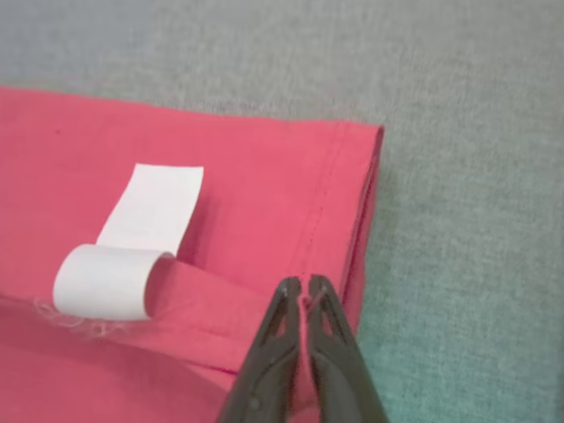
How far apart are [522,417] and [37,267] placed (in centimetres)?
16.4

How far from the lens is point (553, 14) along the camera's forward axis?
181 mm

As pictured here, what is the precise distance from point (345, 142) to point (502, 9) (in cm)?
11.5

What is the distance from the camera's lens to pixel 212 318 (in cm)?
11.2

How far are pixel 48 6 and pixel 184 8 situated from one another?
8.5cm

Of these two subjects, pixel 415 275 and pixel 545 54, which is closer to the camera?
pixel 415 275

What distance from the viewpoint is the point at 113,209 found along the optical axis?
0.450 feet

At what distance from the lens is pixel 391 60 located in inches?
6.99

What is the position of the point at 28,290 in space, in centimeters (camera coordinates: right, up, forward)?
(-7.8, -2.4, 11.7)

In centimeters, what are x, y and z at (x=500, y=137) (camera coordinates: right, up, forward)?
(8.8, 3.0, 15.3)

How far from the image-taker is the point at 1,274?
0.403 ft

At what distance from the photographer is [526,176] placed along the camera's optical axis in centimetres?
14.4

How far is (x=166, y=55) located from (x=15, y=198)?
0.319 ft

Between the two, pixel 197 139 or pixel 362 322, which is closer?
pixel 362 322

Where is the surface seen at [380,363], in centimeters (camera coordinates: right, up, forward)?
(3.4, -5.2, 12.3)

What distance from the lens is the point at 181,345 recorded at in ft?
0.36

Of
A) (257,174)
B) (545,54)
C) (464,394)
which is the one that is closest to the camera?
(464,394)

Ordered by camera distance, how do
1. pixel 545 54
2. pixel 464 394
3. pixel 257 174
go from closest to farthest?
1. pixel 464 394
2. pixel 257 174
3. pixel 545 54

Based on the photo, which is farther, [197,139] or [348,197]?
[197,139]

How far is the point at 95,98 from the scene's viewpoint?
0.592ft

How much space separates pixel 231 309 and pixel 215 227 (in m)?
0.04

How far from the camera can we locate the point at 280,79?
0.18m

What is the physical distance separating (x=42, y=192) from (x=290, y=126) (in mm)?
100
